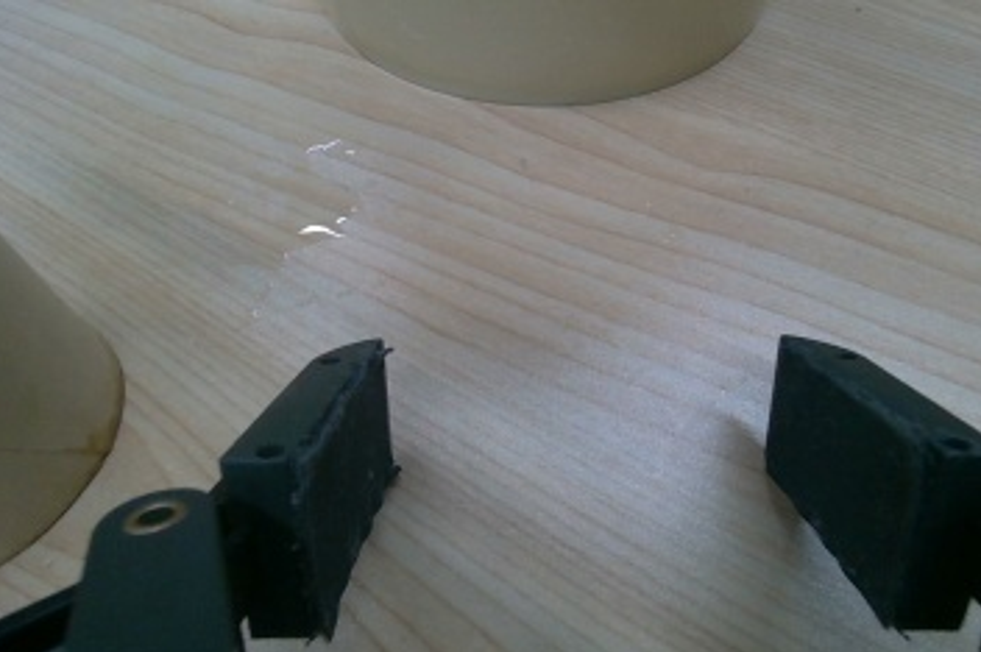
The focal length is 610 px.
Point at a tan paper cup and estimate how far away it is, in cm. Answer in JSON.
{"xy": [522, 51], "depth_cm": 14.0}
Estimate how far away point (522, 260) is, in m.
0.128
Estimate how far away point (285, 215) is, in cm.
13.4
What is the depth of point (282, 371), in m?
0.115
